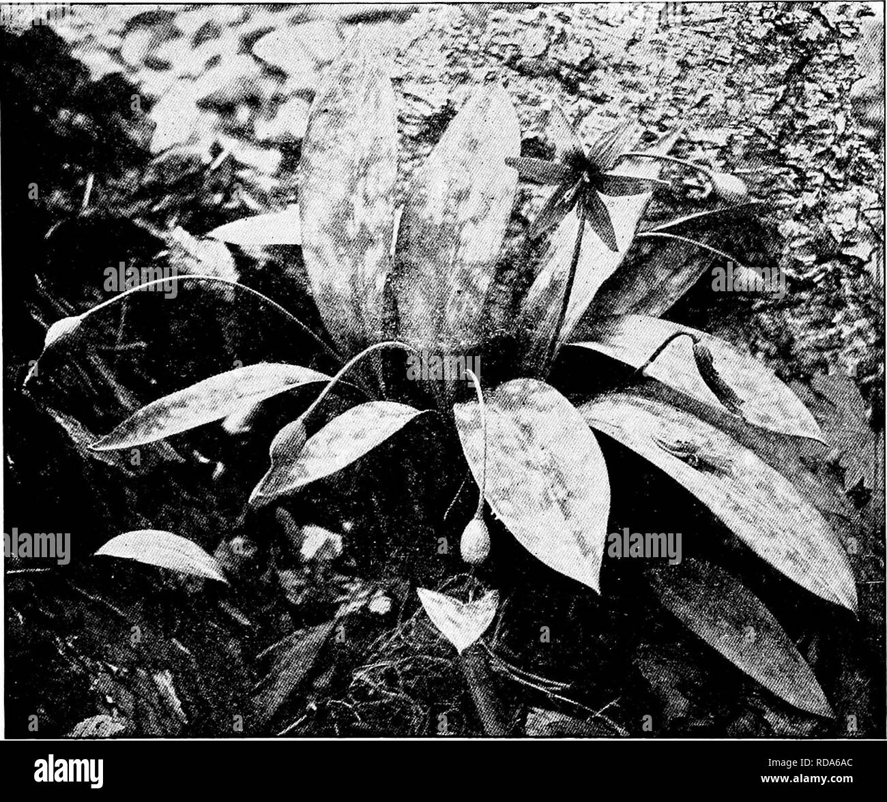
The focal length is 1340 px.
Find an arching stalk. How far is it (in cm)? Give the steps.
Pixel: (484, 431)
Opposite edges: (472, 370), (482, 515)
Apparent size = √((482 - 472)² + (515 - 370)²) = 145 px
Actual size ≈ 5.5 cm
Distance from the camera = focal length · actual size / apparent size = 1340 · 5.5 / 145 = 50.8 cm
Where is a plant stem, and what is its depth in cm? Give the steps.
Pixel: (225, 283)
Opposite edges: (87, 309), (340, 355)
Apparent size = √((340 - 87)² + (355 - 309)²) = 257 px
Actual size ≈ 10.0 cm
Distance from the camera = focal length · actual size / apparent size = 1340 · 10.0 / 257 = 52.1 cm
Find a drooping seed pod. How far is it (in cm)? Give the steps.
Pixel: (715, 378)
Opposite edges: (694, 343), (739, 414)
Apparent size = √((739 - 694)² + (414 - 343)²) = 84 px
Actual size ≈ 3.2 cm
Distance from the camera = focal length · actual size / apparent size = 1340 · 3.2 / 84 = 51.0 cm
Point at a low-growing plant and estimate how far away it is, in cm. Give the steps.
Pixel: (518, 399)
Opposite edges: (275, 213), (853, 603)
Apparent size = √((853 - 275)² + (603 - 213)²) = 697 px
Actual size ≈ 26.7 cm
Distance from the camera = focal length · actual size / apparent size = 1340 · 26.7 / 697 = 51.3 cm
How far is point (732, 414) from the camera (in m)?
0.510
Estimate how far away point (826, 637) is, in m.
0.513
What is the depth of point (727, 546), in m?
0.510
